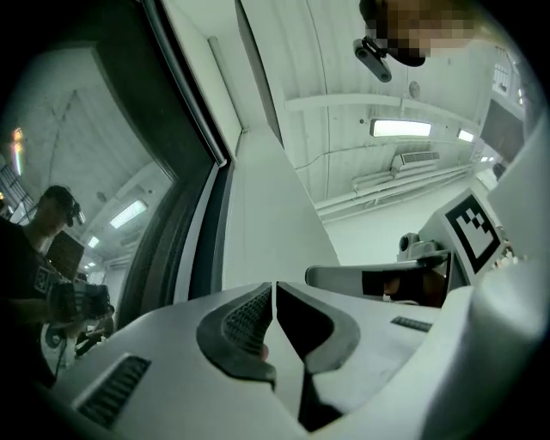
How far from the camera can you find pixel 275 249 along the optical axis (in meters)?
0.266

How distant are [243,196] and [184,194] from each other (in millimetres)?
175

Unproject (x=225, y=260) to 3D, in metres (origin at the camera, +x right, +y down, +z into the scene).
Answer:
(-0.112, 0.094, 0.275)

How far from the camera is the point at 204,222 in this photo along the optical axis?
31.2cm

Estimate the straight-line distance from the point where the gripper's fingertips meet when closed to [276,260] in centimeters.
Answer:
14.4

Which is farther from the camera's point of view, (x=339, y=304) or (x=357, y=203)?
(x=357, y=203)

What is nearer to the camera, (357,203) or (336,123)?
(336,123)

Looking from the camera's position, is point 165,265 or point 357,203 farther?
point 357,203

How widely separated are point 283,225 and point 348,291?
214 millimetres

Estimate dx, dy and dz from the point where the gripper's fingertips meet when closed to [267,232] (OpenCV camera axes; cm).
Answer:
(-2.6, -2.3, 18.6)

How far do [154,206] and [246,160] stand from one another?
46.6 cm

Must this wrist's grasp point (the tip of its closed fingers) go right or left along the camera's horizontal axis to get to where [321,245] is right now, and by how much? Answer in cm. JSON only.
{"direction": "right", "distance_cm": 8.3}

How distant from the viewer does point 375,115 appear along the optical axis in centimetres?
117.0

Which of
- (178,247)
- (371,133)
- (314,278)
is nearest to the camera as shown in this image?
(314,278)

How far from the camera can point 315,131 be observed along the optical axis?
1.352 meters

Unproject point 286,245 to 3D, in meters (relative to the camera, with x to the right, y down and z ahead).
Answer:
(0.023, 0.054, 0.265)

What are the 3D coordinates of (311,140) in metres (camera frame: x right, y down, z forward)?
(0.449, -0.981, 1.435)

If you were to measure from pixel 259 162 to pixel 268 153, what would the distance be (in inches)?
3.29

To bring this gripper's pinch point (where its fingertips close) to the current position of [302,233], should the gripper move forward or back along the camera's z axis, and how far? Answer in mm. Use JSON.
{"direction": "forward", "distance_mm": 161}

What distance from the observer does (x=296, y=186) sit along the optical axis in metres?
0.367

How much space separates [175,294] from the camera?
162 millimetres

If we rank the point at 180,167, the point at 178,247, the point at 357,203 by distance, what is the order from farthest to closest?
the point at 357,203, the point at 180,167, the point at 178,247

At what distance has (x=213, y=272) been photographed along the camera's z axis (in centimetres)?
22.9

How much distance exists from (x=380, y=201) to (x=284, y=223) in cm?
266.2

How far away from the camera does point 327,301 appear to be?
2.73 inches

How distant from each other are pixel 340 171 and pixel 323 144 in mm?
589

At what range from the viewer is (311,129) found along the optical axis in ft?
4.335
